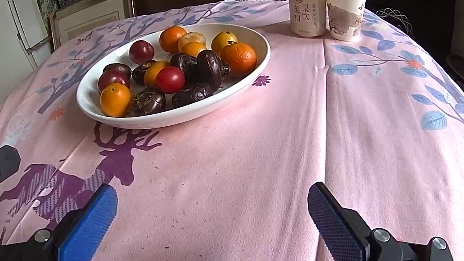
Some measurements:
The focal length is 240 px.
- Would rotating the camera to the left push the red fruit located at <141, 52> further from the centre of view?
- No.
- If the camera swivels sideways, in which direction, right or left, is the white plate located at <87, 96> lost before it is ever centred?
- Right.
